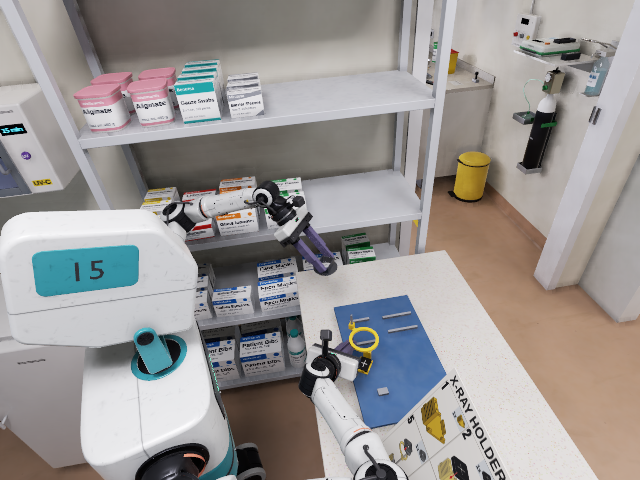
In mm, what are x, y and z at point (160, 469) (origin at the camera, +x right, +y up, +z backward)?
(-247, -356, -591)

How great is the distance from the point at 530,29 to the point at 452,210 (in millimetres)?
1372

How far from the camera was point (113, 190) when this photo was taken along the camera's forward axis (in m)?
1.62

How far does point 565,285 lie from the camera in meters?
2.46

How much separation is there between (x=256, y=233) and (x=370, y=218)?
0.42 m

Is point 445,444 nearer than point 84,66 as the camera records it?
Yes

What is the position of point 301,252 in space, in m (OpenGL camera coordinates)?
(-0.052, -0.035, -1.070)

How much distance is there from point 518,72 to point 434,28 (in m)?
1.59

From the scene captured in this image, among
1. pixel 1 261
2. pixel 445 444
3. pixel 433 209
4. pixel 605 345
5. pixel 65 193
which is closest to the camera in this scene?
pixel 1 261

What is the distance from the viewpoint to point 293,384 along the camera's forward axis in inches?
79.82

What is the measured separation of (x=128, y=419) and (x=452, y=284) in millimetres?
1083

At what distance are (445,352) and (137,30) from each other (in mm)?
1454

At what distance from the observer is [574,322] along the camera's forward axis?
2229 mm

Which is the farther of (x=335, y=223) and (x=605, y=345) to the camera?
(x=605, y=345)

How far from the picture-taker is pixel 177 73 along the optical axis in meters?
1.39

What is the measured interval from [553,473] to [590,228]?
177.5 cm

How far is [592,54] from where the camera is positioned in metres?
1.97

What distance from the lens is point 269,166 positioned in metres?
1.67

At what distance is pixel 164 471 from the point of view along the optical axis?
1.931 ft

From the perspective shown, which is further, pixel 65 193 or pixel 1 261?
pixel 65 193

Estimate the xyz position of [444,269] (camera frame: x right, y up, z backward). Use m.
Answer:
(0.464, -0.110, -1.421)

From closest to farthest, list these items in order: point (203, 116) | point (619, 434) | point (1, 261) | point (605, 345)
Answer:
point (1, 261), point (203, 116), point (619, 434), point (605, 345)

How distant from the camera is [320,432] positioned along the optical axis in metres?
0.97
